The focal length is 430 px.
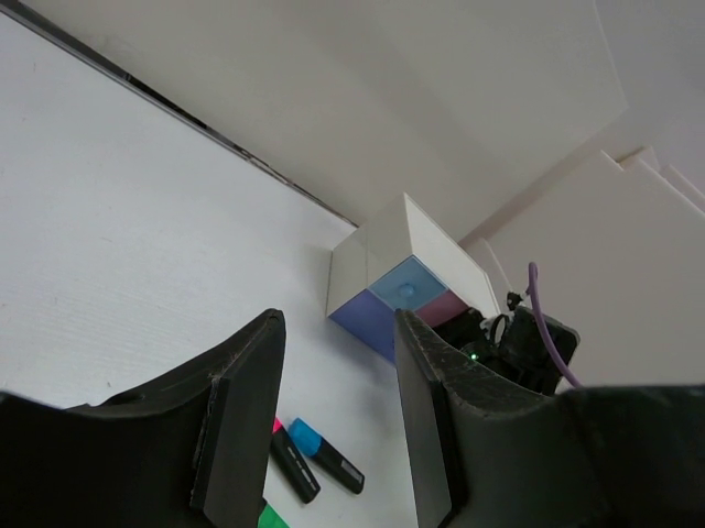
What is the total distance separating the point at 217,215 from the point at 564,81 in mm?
667

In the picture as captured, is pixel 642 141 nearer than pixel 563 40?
No

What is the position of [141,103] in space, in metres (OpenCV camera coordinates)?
(-0.287, -0.224, 0.574)

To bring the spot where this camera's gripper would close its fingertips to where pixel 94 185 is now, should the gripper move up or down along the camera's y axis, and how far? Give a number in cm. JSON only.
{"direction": "up", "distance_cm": 10.2}

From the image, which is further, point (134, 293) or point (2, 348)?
point (134, 293)

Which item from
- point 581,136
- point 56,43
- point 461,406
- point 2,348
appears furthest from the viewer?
point 581,136

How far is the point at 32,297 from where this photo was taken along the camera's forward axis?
0.324 m

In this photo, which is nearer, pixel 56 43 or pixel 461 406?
pixel 461 406

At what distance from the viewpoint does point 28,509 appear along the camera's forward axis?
3.8 cm

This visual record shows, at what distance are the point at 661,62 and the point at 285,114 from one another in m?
0.708

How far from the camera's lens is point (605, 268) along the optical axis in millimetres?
839

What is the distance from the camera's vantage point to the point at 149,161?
51.9 cm

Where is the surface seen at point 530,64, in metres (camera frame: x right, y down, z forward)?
(0.303, -0.357, 0.740)

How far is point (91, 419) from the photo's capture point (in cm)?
4.3

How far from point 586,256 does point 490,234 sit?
235mm

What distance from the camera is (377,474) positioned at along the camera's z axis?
0.502 meters

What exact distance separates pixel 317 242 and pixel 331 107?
226mm

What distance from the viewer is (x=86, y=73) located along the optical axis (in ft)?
1.724

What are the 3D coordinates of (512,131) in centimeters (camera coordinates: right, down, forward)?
(31.1, -27.5, 84.8)

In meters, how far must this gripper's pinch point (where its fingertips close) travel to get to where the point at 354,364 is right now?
0.459

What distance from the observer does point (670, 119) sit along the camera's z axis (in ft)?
3.004

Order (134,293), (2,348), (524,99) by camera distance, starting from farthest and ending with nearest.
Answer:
1. (524,99)
2. (134,293)
3. (2,348)

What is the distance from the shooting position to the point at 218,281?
48.9cm

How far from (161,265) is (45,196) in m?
0.115

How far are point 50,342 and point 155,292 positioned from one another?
10.9cm

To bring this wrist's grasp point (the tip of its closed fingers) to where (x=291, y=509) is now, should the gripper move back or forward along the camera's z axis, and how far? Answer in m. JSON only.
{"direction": "forward", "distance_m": 0.238}

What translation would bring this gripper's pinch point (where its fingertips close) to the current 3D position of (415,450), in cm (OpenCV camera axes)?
(2.0, 2.5, -5.1)
